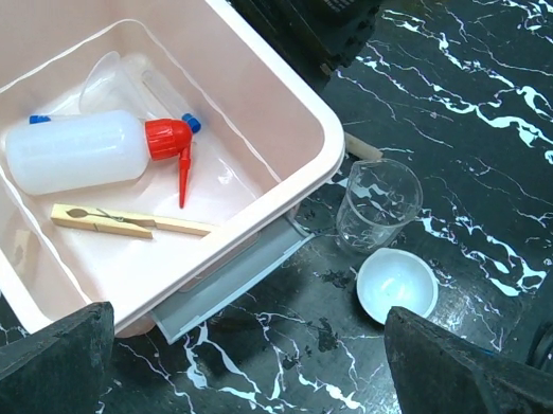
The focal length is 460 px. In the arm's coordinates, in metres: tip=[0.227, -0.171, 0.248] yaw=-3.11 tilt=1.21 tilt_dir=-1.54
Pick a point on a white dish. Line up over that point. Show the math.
White dish: at (396, 282)
Going straight down, the gripper lands at: (246, 375)
Gap right in the image ~ 0.123 m
Gap up in the image ~ 0.073 m
Image right, in the arm's axes = (cos(yaw), sin(yaw)) = (cos(-3.11), sin(-3.11)) = (-1.000, -0.032)
Image up, in the arm's axes = (-sin(yaw), cos(yaw)) = (0.032, -1.000)
Move = gap right * image right + gap up * image up = 0.123 * (-1.000, -0.032) + 0.073 * (0.032, -1.000) = (-0.121, -0.077) m
New position = tip + move = (0.227, -0.171) + (-0.121, -0.077) = (0.106, -0.248) m
Distance to move = sqrt((-0.121)**2 + (-0.077)**2) = 0.143 m
Lined up before the move (within 0.02 m)? 0.143 >= 0.02, so no
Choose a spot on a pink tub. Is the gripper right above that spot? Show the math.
Pink tub: at (296, 111)
Going straight down, the gripper lands at: (246, 375)
Gap right in the image ~ 0.030 m
Gap up in the image ~ 0.150 m
Image right, in the arm's axes = (cos(yaw), sin(yaw)) = (cos(-3.11), sin(-3.11)) = (-1.000, -0.032)
Image up, in the arm's axes = (-sin(yaw), cos(yaw)) = (0.032, -1.000)
Move = gap right * image right + gap up * image up = 0.030 * (-1.000, -0.032) + 0.150 * (0.032, -1.000) = (-0.025, -0.151) m
New position = tip + move = (0.227, -0.171) + (-0.025, -0.151) = (0.202, -0.322) m
Distance to move = sqrt((-0.025)**2 + (-0.151)**2) = 0.153 m
Lined up (within 0.02 m)? 0.153 >= 0.02, so no
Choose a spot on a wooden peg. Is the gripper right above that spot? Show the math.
Wooden peg: at (126, 220)
Going straight down, the gripper lands at: (246, 375)
Gap right in the image ~ -0.105 m
Gap up in the image ~ 0.128 m
Image right, in the arm's axes = (cos(yaw), sin(yaw)) = (cos(-3.11), sin(-3.11)) = (-1.000, -0.032)
Image up, in the arm's axes = (-sin(yaw), cos(yaw)) = (0.032, -1.000)
Move = gap right * image right + gap up * image up = -0.105 * (-1.000, -0.032) + 0.128 * (0.032, -1.000) = (0.109, -0.125) m
New position = tip + move = (0.227, -0.171) + (0.109, -0.125) = (0.336, -0.296) m
Distance to move = sqrt(0.109**2 + (-0.125)**2) = 0.166 m
Lined up (within 0.02 m)? 0.166 >= 0.02, so no
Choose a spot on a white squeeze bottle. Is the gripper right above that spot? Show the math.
White squeeze bottle: at (73, 154)
Going straight down, the gripper lands at: (246, 375)
Gap right in the image ~ -0.144 m
Gap up in the image ~ 0.171 m
Image right, in the arm's axes = (cos(yaw), sin(yaw)) = (cos(-3.11), sin(-3.11)) = (-1.000, -0.032)
Image up, in the arm's axes = (-sin(yaw), cos(yaw)) = (0.032, -1.000)
Move = gap right * image right + gap up * image up = -0.144 * (-1.000, -0.032) + 0.171 * (0.032, -1.000) = (0.149, -0.166) m
New position = tip + move = (0.227, -0.171) + (0.149, -0.166) = (0.376, -0.337) m
Distance to move = sqrt(0.149**2 + (-0.166)**2) = 0.223 m
Lined up (within 0.02 m)? 0.223 >= 0.02, so no
